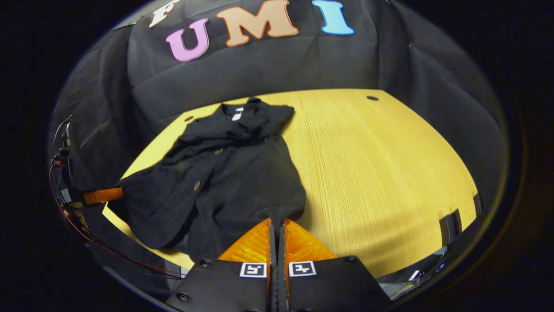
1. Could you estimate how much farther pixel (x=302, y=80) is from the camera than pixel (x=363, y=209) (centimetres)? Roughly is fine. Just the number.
55
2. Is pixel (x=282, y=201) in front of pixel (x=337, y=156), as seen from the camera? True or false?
True
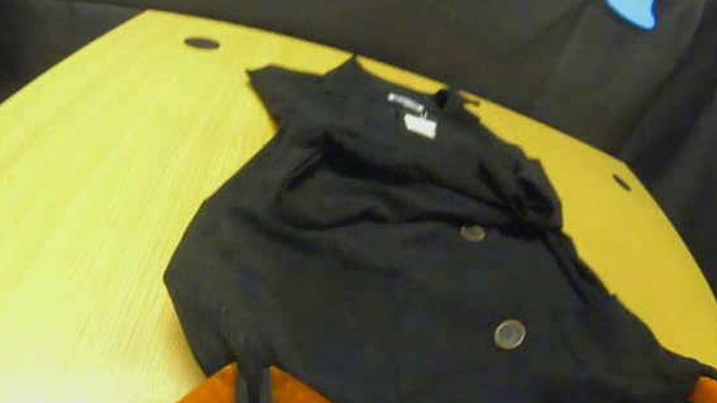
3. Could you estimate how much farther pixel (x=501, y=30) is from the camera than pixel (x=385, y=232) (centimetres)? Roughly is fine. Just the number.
40
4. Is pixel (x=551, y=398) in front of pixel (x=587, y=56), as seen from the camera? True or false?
True
